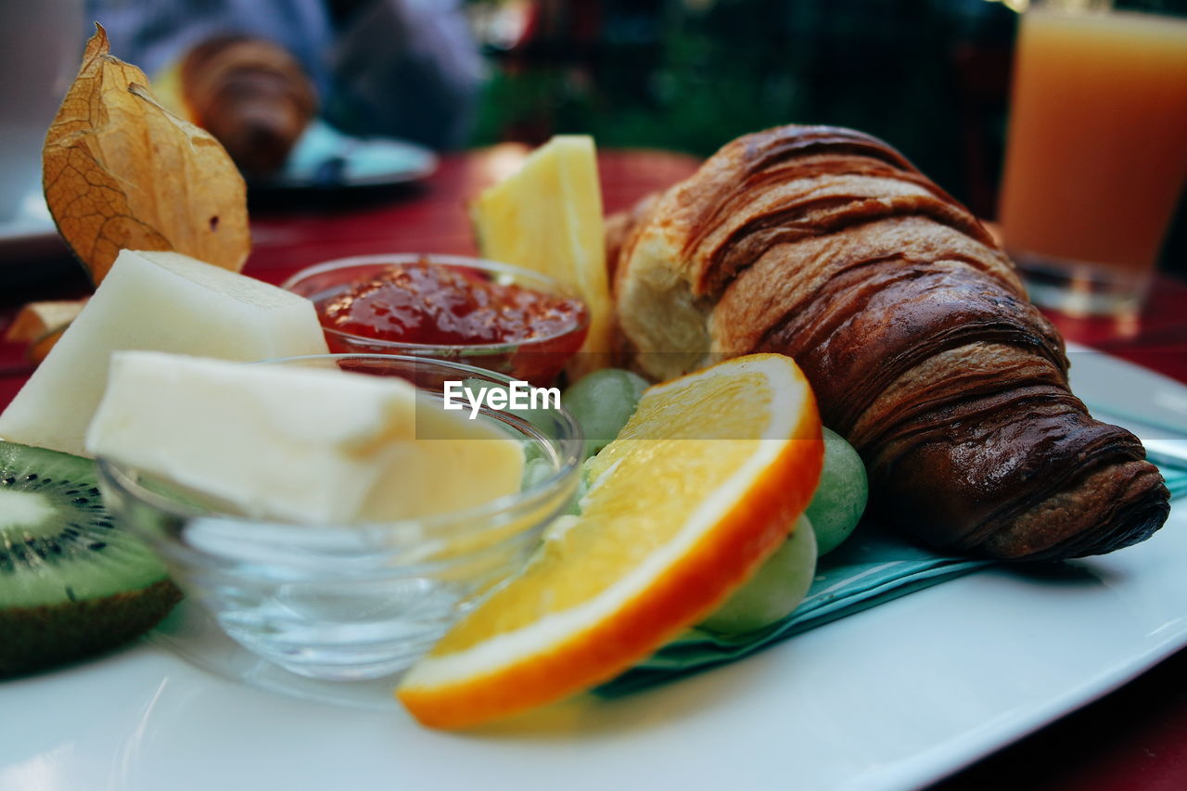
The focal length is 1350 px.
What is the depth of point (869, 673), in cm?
19.8
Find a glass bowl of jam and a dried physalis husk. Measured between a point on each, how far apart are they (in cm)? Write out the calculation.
Glass bowl of jam: at (446, 312), depth ≈ 27.6 cm
Dried physalis husk: at (138, 172), depth ≈ 25.1 cm
Offset in the image plane ≈ 6.0 cm
Depth offset = 27.6 − 25.1 = 2.5 cm
Distance = √(offset in the image plane² + depth offset²) = √(6.0² + 2.5²) = 6.5 cm
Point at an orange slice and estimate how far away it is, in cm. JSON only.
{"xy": [639, 542], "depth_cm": 19.3}
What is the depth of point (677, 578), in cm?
18.6
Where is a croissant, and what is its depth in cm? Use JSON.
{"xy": [883, 339], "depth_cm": 23.9}
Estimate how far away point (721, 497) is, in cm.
19.5
